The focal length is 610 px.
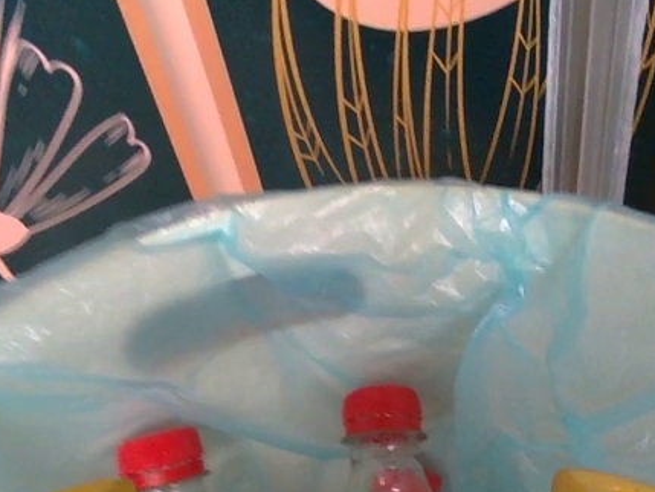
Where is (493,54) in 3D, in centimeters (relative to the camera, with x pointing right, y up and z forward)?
(10.7, 12.3, 39.4)

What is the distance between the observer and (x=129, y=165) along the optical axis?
1.141 feet

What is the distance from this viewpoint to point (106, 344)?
0.624ft

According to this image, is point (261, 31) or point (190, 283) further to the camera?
point (261, 31)

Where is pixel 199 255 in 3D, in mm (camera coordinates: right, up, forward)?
(-43, -3, 201)

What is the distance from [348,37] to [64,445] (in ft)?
0.88

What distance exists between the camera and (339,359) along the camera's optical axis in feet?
0.74

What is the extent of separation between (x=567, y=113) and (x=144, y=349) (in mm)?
342

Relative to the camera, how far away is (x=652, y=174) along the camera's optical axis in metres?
0.41

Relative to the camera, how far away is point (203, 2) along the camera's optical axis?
0.32 metres

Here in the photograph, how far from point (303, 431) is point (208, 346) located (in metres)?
0.05

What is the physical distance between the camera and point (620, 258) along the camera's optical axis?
162 millimetres

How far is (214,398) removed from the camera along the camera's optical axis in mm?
219

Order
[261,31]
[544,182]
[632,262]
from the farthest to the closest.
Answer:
[544,182], [261,31], [632,262]

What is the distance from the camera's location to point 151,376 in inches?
8.01

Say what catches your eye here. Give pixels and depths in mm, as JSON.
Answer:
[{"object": "bin", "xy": [634, 355], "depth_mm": 156}]

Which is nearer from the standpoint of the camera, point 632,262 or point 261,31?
point 632,262

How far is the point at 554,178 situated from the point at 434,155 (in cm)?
10.5
